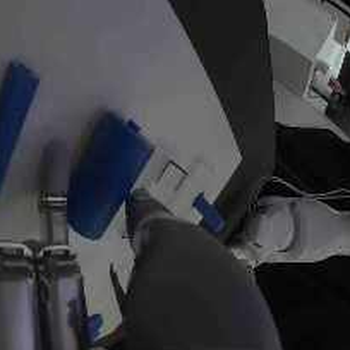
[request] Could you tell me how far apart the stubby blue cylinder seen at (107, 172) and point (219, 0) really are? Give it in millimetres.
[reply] 138 millimetres
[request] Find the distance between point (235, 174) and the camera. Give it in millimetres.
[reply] 414 millimetres
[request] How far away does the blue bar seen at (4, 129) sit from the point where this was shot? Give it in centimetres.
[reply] 7.7 centimetres
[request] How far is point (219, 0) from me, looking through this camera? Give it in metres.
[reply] 0.170 metres
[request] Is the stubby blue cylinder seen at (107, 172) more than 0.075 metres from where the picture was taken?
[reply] Yes
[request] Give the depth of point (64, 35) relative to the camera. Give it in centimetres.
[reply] 9.2 centimetres
